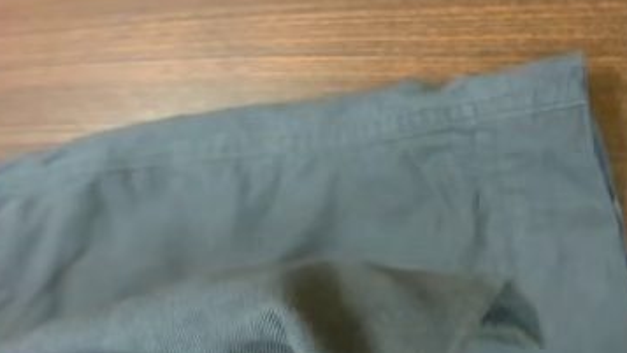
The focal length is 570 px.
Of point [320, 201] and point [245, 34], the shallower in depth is point [320, 201].
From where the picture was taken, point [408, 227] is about 25.4 centimeters away.
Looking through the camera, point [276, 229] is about 28.6 centimeters away.
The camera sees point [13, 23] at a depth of 40.8 centimeters.
